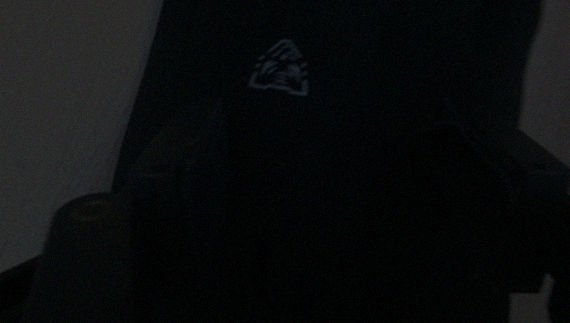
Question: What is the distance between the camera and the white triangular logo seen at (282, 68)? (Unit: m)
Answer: around 0.103 m

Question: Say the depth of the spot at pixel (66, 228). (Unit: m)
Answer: around 0.065 m

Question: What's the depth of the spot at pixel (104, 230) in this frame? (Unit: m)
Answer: around 0.065 m

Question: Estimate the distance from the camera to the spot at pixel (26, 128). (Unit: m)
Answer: around 0.124 m

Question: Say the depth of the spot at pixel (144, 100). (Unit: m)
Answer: around 0.125 m

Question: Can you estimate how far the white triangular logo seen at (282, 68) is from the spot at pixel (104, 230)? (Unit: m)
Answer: around 0.056 m

